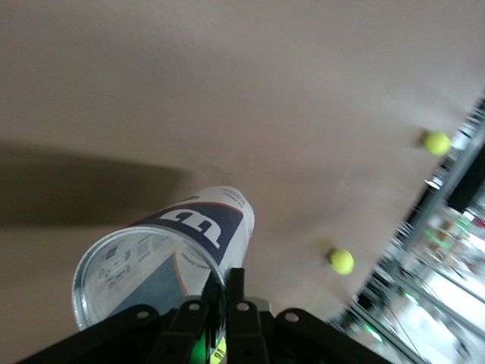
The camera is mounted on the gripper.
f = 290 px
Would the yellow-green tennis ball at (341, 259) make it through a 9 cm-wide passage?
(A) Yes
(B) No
(A)
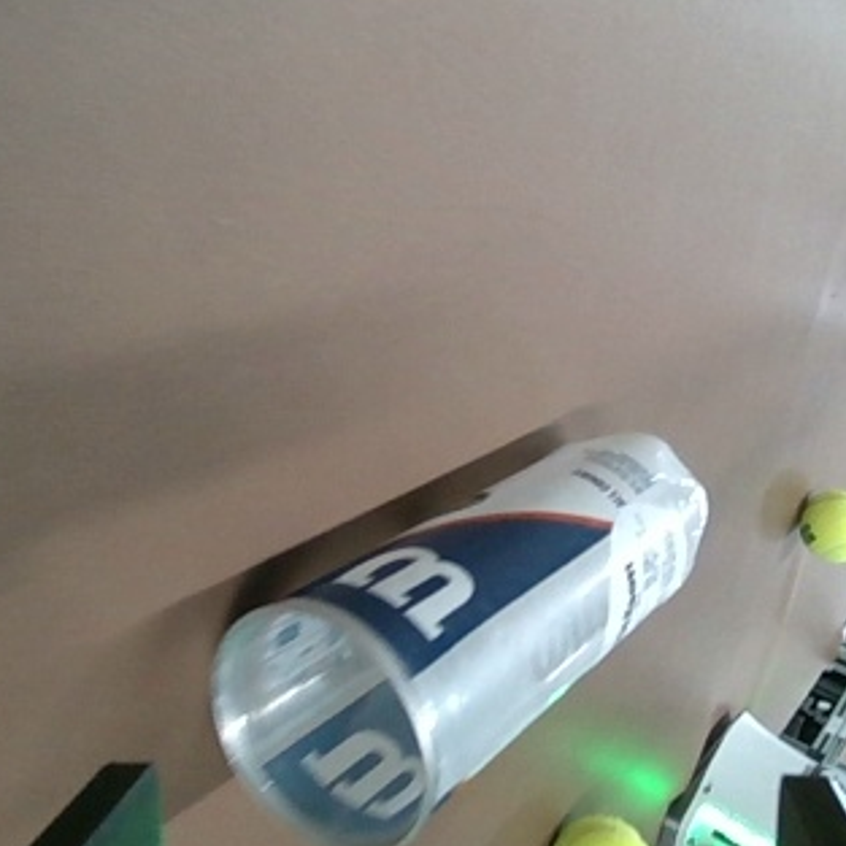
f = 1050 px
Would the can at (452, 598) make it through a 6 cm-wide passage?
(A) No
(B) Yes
(A)
